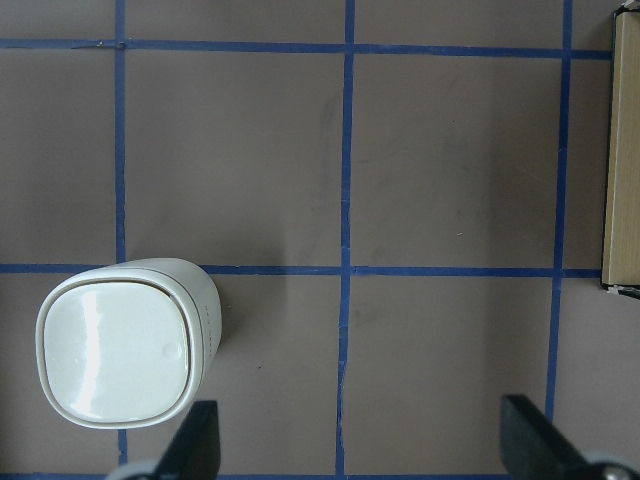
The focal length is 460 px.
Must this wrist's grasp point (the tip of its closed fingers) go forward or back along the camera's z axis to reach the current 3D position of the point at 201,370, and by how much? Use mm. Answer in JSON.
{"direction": "forward", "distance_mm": 222}

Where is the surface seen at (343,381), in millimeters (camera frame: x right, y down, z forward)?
(19, 161, 514)

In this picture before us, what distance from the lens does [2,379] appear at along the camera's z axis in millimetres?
508

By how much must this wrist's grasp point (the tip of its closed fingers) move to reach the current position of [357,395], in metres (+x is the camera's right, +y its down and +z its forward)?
(0.024, 0.117, 0.356)

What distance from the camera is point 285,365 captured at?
511mm

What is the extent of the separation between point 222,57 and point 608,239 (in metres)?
0.458

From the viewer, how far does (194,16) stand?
0.479 metres

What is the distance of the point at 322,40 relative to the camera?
1.590 ft

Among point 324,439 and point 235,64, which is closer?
point 235,64

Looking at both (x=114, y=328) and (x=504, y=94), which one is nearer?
(x=114, y=328)

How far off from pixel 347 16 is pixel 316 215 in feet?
0.692

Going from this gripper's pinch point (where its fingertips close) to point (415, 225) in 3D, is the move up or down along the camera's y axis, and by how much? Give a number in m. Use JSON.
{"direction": "up", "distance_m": 0.072}

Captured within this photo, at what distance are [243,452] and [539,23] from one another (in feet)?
1.862

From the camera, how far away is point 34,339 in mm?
504

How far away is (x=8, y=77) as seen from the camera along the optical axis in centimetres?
47.8

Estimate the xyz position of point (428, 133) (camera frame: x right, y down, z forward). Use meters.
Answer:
(0.110, -0.111, 0.495)

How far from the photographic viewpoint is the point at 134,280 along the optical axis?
360 millimetres

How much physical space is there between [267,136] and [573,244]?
13.95 inches

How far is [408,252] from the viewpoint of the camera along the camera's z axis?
505mm

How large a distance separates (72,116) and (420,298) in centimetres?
41.8

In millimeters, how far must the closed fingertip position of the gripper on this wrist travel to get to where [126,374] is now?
273

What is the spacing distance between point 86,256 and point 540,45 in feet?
1.756

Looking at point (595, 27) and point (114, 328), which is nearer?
point (114, 328)

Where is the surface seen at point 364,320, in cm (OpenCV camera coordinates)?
(4.2, 9.2, 50.9)

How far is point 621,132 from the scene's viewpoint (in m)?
0.491
